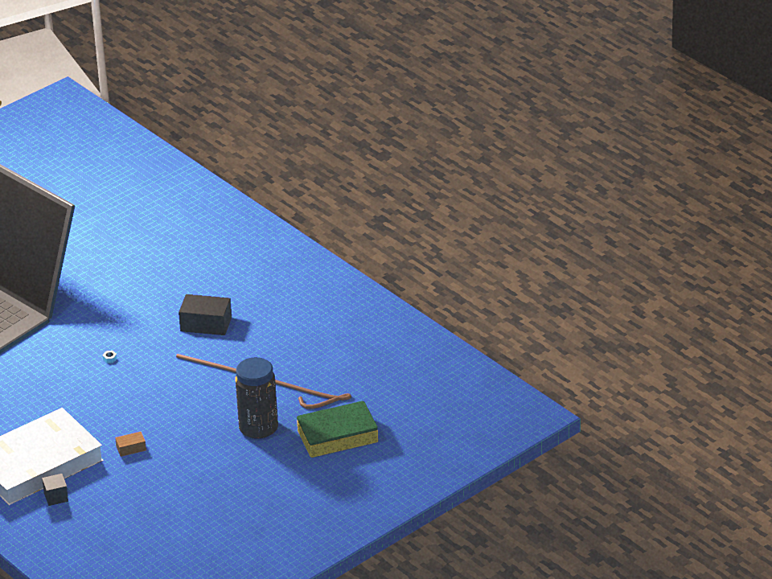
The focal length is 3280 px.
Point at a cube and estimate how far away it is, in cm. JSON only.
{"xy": [55, 490], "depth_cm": 497.7}
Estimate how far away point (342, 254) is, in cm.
654.2
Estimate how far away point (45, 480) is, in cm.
499.1
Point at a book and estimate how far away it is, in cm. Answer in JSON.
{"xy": [43, 453], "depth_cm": 504.2}
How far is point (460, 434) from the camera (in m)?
5.10
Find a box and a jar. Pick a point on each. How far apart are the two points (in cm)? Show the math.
Box: pixel (205, 314), depth ≈ 529.7 cm
Jar: pixel (256, 398), depth ≈ 504.8 cm
Gap in the image plane ≈ 15.7 cm
Depth gap = 529.7 - 504.8 = 24.9 cm
Distance = √(gap in the image plane² + depth gap²) = √(15.7² + 24.9²) = 29.4 cm
